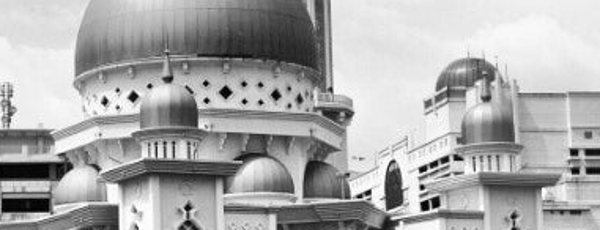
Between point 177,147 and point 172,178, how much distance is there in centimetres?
159

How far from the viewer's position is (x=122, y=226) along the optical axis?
77777mm

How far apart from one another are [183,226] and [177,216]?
0.52 meters

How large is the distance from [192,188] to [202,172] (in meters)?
0.90

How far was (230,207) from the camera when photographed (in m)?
78.5

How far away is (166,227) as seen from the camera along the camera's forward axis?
249 feet

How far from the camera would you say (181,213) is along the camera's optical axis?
7658cm

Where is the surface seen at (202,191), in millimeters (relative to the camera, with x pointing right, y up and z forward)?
(-4373, -3422, 77314)

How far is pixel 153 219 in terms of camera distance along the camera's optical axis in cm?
7548

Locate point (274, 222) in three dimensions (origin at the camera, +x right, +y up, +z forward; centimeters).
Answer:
(-116, -497, 7939)

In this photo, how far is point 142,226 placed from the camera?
7650 centimetres

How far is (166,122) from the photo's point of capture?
7727 centimetres

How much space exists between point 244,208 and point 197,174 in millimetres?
3218

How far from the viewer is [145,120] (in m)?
77.6

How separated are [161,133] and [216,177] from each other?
3.18m

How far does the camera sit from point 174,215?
76400mm

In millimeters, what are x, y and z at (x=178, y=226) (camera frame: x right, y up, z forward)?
(-5361, -4910, 76326)

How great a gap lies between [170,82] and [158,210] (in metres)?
6.62
